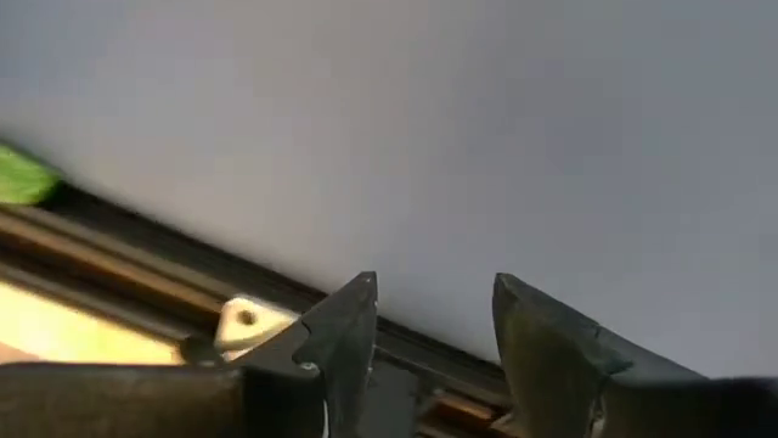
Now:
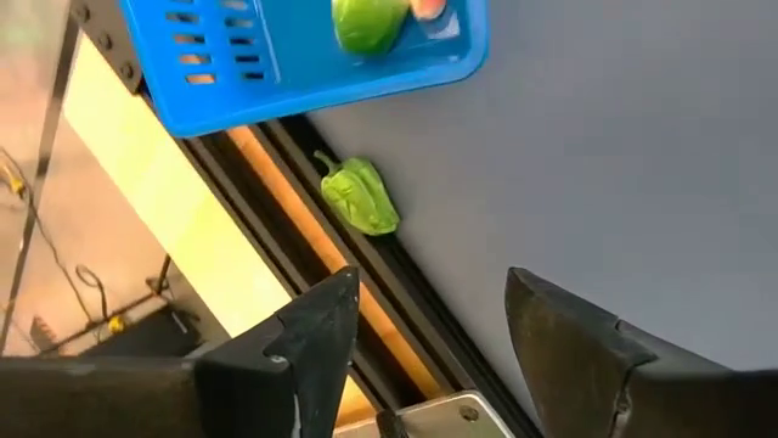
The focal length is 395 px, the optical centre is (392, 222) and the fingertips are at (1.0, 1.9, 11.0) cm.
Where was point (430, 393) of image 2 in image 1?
[207, 313]
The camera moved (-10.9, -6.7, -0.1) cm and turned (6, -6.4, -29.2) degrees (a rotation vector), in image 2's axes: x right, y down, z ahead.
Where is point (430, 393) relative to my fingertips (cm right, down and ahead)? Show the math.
Match in image 1: (207, 313)
Lens distortion: small
Without the rotation = (207, 313) rotated by (-6, 6.4, 29.2) degrees = (224, 261)
Disparity in x = 224 − 430 = -206 px
Pixels from centre = 224 − 392 = -168 px
Depth = (focal length × move right − pixels from centre × move ahead) / disparity = (395 × (-10.9) − (-168) × (-0.1)) / (-206) = (-4305.5 − 16.8) / (-206) = -4322.3 / (-206) = 21.0 cm
Right of the camera = (x − centre x) × depth / focal length = (430 − 392) × 21.0 / 395 = 2.0 cm
Down from the camera = (y − centre y) × depth / focal length = (393 − 222) × 21.0 / 395 = 9.1 cm
From the fingertips = (right, down, depth) − fingertips = (2.0, 9.1, 21.0) − (1.0, 1.9, 11.0) = (1.0, 7.2, 10.0) cm
Between the fingers? no
